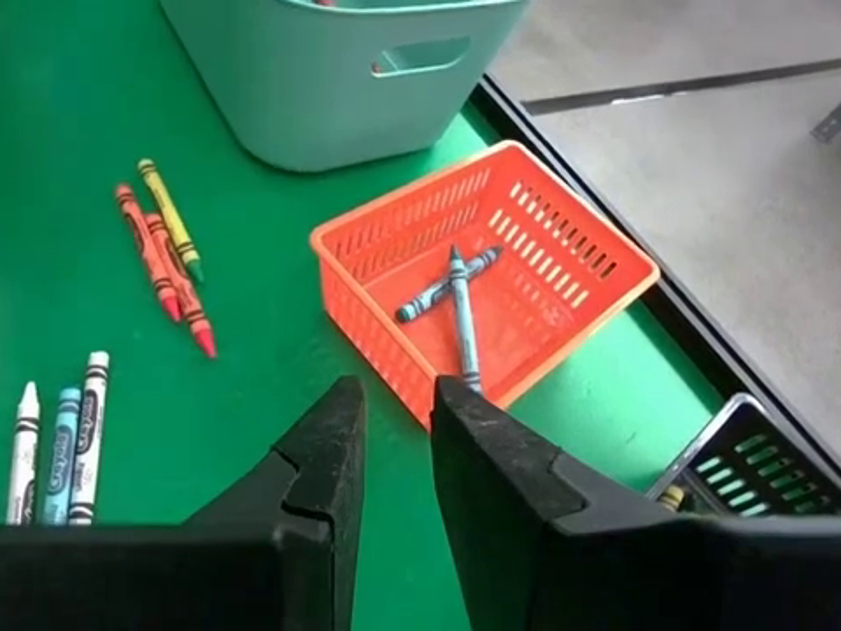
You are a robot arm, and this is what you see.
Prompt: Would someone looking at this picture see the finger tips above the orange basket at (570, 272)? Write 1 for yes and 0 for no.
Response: 0

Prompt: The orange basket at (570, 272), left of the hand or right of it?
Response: right

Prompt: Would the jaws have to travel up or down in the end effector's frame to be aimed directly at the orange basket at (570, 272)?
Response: down

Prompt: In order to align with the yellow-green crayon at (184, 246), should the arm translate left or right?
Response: left

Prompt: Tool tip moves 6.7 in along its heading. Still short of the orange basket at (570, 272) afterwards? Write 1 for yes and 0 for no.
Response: 1

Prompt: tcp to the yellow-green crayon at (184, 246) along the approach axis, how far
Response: approx. 0.196 m

